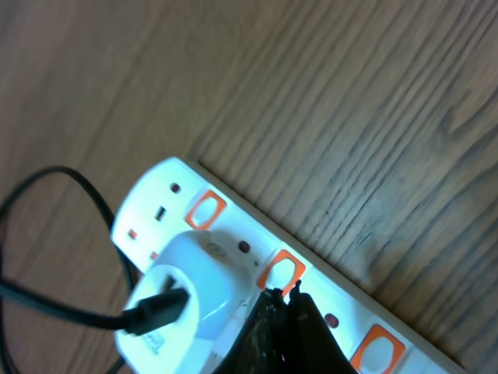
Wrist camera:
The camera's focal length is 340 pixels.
* **real length of the connector near column 157, row 312:** 23 millimetres
* **the connector near column 157, row 312 observed depth:** 127 millimetres
